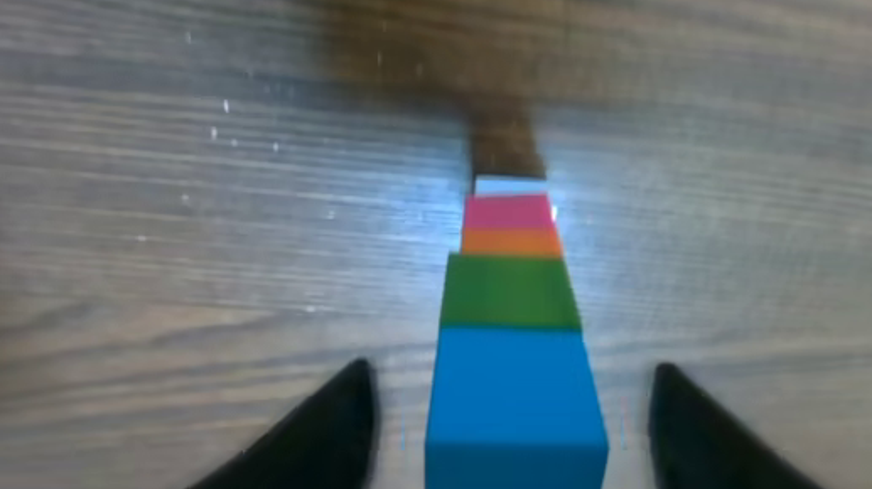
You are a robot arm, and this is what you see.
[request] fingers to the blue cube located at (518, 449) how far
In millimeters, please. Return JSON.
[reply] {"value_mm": 23}
